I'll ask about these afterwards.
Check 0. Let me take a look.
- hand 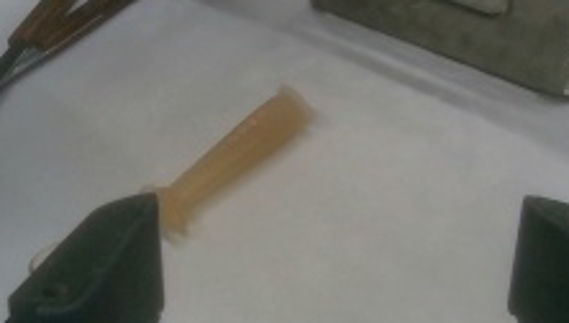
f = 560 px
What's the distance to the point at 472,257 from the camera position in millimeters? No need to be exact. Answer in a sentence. In camera coordinates, the point at 472,257 has a depth of 196 millimetres.
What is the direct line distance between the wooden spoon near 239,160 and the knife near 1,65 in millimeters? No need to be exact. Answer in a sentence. The actual distance between the wooden spoon near 239,160 and the knife near 1,65 is close to 167 millimetres.
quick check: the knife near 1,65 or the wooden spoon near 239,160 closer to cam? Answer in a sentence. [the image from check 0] Between the knife near 1,65 and the wooden spoon near 239,160, the one more in the foreground is the wooden spoon.
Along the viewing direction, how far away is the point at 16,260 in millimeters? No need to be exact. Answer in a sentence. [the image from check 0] The point at 16,260 lies at roughly 227 millimetres from the camera.
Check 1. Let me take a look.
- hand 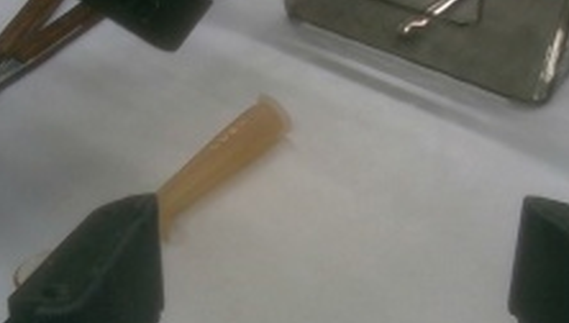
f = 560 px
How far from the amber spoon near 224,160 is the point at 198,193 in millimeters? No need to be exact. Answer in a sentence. The real-world distance between the point at 198,193 and the amber spoon near 224,160 is approximately 19 millimetres.
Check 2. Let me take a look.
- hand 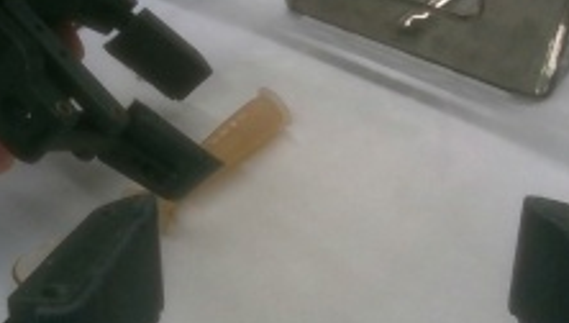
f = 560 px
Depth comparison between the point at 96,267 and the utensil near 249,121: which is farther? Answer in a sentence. Of the point at 96,267 and the utensil near 249,121, the one farther from the camera is the utensil near 249,121.
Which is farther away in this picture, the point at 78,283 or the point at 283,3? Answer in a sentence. Seen from the camera, of the point at 78,283 and the point at 283,3 the further one is the point at 283,3.
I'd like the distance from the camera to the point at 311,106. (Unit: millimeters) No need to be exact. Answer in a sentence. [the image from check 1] Looking through the camera, the point at 311,106 is about 269 millimetres away.
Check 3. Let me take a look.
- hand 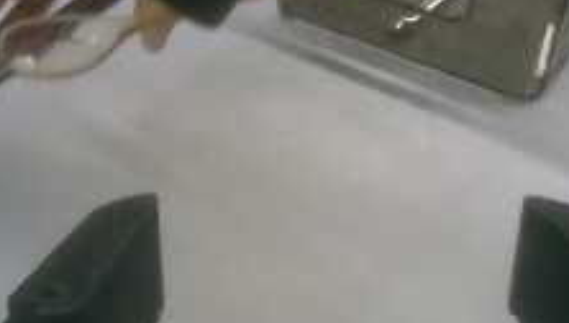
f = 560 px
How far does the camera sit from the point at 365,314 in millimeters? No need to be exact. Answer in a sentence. The camera depth at the point at 365,314 is 192 millimetres.
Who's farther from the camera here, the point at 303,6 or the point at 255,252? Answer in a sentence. Between the point at 255,252 and the point at 303,6, the one that lies farther from the camera is the point at 303,6.
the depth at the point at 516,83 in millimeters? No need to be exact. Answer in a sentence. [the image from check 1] The point at 516,83 is at a depth of 242 millimetres.
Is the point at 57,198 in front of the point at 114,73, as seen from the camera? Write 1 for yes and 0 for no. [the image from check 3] 1
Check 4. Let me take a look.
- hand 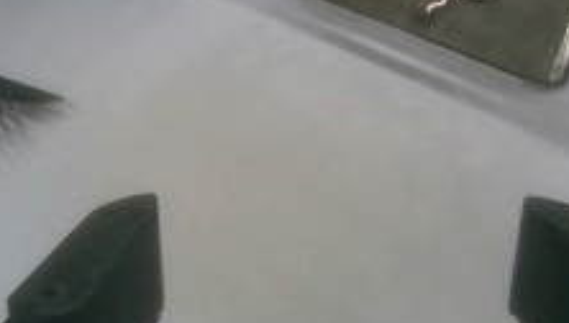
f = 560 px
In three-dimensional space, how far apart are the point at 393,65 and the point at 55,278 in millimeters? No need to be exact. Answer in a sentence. Between the point at 393,65 and the point at 55,278, the distance is 216 millimetres.
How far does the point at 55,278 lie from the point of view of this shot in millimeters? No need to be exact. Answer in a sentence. Looking through the camera, the point at 55,278 is about 71 millimetres away.
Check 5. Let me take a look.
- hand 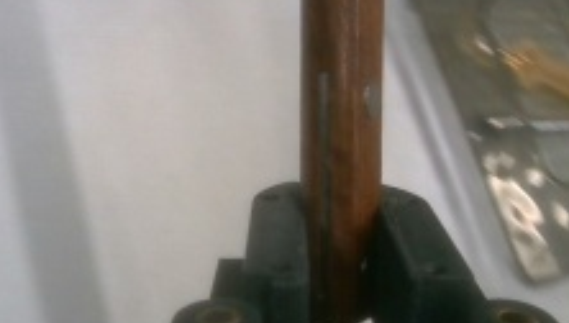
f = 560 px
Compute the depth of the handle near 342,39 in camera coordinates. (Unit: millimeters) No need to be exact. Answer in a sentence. The distance from the camera to the handle near 342,39 is 88 millimetres.
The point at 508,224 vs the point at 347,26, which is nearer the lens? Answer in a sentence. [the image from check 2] In the comparison between the point at 508,224 and the point at 347,26, the closer to the camera is the point at 508,224.
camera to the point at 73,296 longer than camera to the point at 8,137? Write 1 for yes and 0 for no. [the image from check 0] 0
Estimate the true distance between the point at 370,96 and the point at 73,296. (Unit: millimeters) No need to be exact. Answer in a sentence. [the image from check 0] Going straight from the point at 370,96 to the point at 73,296 covers 209 millimetres.
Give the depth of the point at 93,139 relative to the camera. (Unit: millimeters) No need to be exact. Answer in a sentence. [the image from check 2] The camera sees the point at 93,139 at a depth of 174 millimetres.
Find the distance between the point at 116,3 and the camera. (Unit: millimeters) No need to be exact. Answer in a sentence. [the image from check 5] From where the picture was taken, the point at 116,3 is about 188 millimetres away.
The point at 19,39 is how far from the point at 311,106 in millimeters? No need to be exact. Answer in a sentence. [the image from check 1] Taking depth into account, the point at 311,106 and the point at 19,39 are 184 millimetres apart.
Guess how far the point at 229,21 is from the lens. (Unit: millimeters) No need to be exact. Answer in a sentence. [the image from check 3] By my estimate, the point at 229,21 is 321 millimetres from the camera.
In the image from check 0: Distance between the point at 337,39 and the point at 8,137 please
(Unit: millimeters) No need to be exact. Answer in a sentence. A string stretched from the point at 337,39 to the point at 8,137 would measure 173 millimetres.
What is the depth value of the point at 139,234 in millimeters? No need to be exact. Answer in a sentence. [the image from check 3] Relative to the camera, the point at 139,234 sits at a depth of 87 millimetres.
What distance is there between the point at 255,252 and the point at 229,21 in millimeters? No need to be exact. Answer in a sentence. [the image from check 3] Taking depth into account, the point at 255,252 and the point at 229,21 are 157 millimetres apart.
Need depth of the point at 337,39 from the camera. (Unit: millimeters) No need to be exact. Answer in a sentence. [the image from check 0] The distance from the camera to the point at 337,39 is 292 millimetres.
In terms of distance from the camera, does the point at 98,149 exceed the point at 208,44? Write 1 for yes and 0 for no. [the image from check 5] 0
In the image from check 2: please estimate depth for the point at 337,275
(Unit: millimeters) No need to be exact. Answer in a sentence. The point at 337,275 appears at a camera distance of 203 millimetres.
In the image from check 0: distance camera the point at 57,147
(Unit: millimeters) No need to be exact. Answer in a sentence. The camera depth at the point at 57,147 is 270 millimetres.
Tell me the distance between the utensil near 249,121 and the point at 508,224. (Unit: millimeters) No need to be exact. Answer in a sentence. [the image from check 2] The direct distance between the utensil near 249,121 and the point at 508,224 works out to 115 millimetres.
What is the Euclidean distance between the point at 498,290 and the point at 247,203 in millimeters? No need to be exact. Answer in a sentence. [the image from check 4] Measured in 3D, the distance from the point at 498,290 to the point at 247,203 is 97 millimetres.
